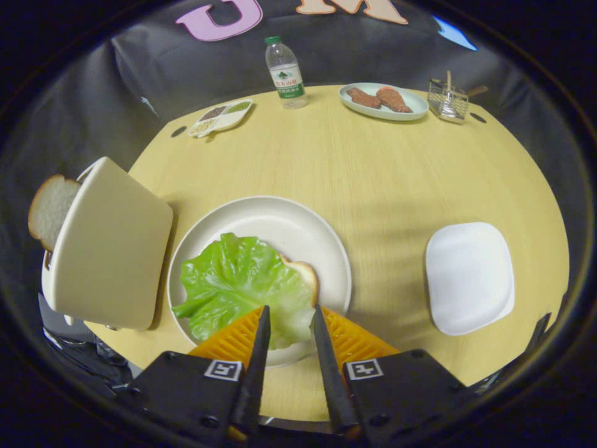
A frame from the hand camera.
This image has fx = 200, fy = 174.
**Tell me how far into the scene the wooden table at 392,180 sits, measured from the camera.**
0.26 m or so.

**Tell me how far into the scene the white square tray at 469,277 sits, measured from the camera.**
0.17 m or so.

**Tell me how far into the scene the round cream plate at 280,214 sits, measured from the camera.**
0.24 m or so.

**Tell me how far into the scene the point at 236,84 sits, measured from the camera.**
0.56 m or so.

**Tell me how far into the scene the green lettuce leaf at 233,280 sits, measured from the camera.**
0.18 m or so.

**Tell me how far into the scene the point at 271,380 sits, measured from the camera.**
0.15 m or so.

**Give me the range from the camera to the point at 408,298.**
0.18 m.

